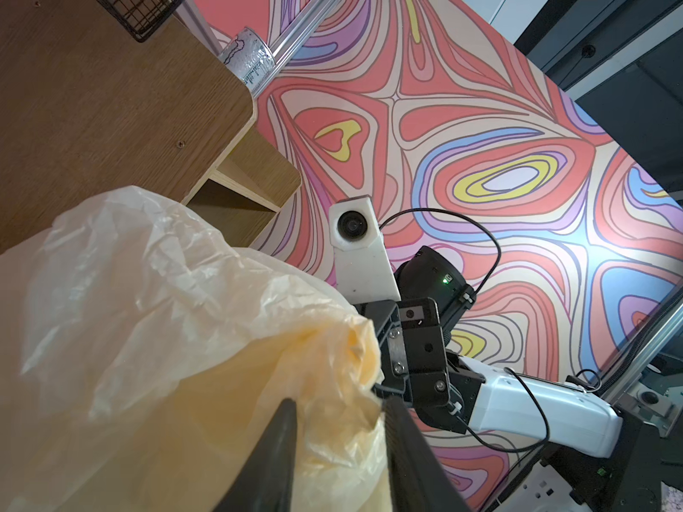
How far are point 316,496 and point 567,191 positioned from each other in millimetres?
788

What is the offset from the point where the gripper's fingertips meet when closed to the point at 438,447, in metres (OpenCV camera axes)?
(0.225, 0.365, 0.574)

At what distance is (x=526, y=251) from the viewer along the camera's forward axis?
2.145ft

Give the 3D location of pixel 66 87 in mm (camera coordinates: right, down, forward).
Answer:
(-277, -159, 284)

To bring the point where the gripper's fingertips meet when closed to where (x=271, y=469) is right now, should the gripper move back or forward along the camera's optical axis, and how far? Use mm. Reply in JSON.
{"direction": "back", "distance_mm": 30}

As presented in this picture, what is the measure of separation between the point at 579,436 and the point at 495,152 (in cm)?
53.2

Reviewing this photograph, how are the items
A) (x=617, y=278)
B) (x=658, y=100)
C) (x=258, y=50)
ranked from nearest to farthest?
(x=258, y=50), (x=617, y=278), (x=658, y=100)

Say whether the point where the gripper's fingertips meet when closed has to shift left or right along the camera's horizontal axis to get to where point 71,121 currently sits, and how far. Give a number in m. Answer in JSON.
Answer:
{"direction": "left", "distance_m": 0.270}

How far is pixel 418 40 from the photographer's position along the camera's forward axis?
65.6cm

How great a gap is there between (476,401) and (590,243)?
0.584 metres

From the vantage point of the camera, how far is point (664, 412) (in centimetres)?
59.3

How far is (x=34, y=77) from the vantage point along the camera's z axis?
0.934 feet

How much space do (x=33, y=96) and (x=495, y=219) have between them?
2.497 feet

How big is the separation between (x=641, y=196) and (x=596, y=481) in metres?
0.617

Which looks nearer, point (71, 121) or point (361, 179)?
point (71, 121)

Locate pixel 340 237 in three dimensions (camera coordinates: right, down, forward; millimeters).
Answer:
(-1, -13, 208)

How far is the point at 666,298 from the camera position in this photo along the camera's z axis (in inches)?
25.50

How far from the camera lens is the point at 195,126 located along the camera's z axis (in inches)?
11.10

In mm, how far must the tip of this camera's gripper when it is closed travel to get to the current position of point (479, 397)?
254

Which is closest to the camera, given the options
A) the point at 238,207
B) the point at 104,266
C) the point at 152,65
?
the point at 104,266

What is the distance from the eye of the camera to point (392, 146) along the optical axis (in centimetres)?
65.8

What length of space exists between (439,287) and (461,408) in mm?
115

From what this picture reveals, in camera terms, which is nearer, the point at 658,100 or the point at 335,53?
the point at 335,53

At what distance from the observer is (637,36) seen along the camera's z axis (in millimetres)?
1489

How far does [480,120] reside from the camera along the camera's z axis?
648 mm

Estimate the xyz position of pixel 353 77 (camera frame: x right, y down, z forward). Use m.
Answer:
(0.028, -0.390, 0.663)
